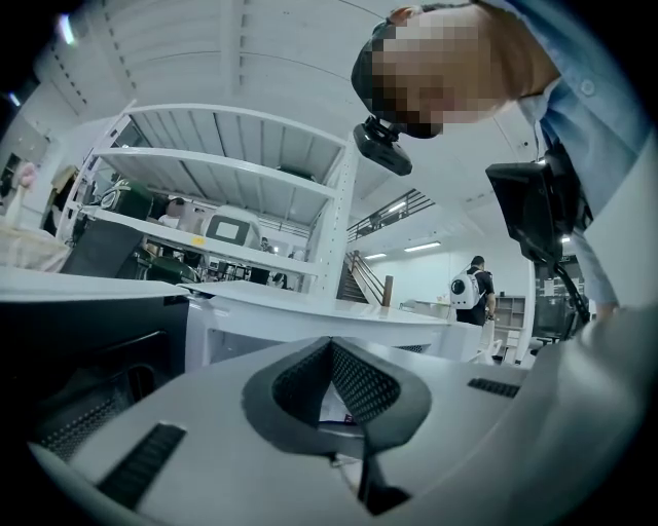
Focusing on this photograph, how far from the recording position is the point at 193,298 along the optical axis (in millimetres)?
102

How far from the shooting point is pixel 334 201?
0.776 metres

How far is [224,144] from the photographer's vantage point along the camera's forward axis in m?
0.927

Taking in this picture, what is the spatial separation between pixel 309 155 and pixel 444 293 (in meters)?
3.992

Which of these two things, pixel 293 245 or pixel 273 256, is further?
pixel 293 245

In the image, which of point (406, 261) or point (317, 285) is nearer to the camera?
point (317, 285)

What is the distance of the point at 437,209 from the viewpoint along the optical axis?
105.15 inches

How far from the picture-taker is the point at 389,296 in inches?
142.13

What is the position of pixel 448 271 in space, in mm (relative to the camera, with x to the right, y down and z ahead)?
(2947, 202, 3261)

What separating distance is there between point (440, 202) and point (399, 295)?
2.955 meters

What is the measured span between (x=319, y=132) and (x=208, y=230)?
0.876m

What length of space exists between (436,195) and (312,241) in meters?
2.139

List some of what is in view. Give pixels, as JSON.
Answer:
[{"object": "distant person", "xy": [472, 292]}]

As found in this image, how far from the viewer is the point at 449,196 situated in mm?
2085

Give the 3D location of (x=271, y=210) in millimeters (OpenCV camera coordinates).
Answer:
(-435, -414, 1129)

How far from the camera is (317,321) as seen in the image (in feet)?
0.452

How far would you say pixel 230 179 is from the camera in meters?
0.782

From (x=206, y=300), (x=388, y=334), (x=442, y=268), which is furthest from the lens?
(x=442, y=268)
